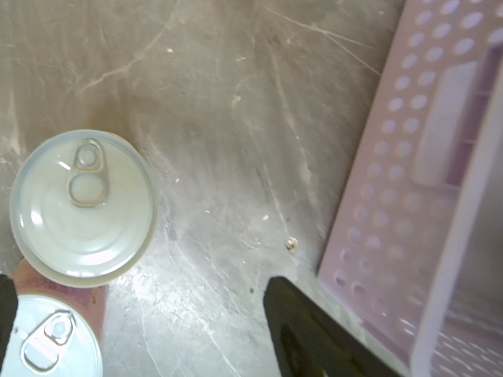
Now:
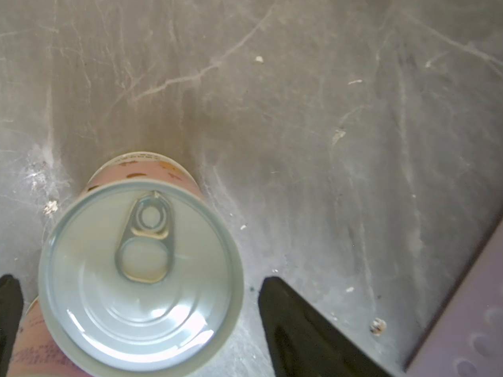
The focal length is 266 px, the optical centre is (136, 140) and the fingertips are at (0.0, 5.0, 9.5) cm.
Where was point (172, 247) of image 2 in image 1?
[106, 177]
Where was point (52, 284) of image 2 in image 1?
[21, 219]
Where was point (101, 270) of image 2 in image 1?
[56, 203]
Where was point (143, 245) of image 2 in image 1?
[85, 179]
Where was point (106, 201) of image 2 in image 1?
[54, 151]
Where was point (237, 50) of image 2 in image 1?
[153, 46]
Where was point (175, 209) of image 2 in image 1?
[105, 149]
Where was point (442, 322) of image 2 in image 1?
[334, 231]
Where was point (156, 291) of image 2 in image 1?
[99, 211]
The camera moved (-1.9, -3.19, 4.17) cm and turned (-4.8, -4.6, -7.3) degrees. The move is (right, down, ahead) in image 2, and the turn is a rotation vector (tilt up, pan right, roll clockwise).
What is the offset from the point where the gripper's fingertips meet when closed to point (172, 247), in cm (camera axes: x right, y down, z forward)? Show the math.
Same point in image 1: (106, 177)
Lens distortion: small
With the camera's turn undone = (106, 177) rotated by (4.8, 4.6, 7.3) degrees = (125, 152)
Parallax in y = 152 − 247 = -95 px
Pixels from centre = 152 − 140 = 12 px
Depth = (focal length × move down − pixels from centre × move ahead) / parallax = (266 × (-3.19) − 12 × 4.17) / (-95) = (-848.54 − 50.04) / (-95) = -898.58 / (-95) = 9.5 cm
Right of the camera ≈ 1.3 cm
Down from the camera ≈ 3.6 cm
From the fingertips = (right, down, depth) − fingertips = (1.3, 3.6, 9.5) − (0.0, 5.0, 9.5) = (1.3, -1.4, 0.0) cm
Would the fingertips close on that exact spot? maybe
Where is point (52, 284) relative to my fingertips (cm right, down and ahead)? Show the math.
Same point in image 1: (21, 219)
Lens distortion: small
With the camera's turn undone = (21, 219) rotated by (4.8, 4.6, 7.3) degrees = (40, 180)
Parallax in y = 180 − 284 = -104 px
Pixels from centre = 180 − 140 = 40 px
Depth = (focal length × move down − pixels from centre × move ahead) / parallax = (266 × (-3.19) − 40 × 4.17) / (-104) = (-848.54 − 166.8) / (-104) = -1015.34 / (-104) = 9.8 cm
Right of the camera ≈ -3.1 cm
Down from the camera ≈ 5.0 cm
From the fingertips = (right, down, depth) − fingertips = (-3.1, 5.0, 9.8) − (0.0, 5.0, 9.5) = (-3.1, 0.0, 0.3) cm
Would the fingertips close on that exact spot? maybe
